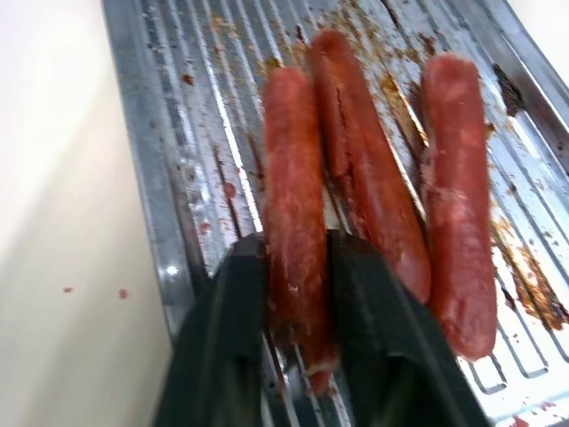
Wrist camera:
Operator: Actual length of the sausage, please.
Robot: ~8.7 cm.
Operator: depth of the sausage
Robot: ~8.8 cm.
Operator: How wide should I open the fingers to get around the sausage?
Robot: ~1.6 cm.
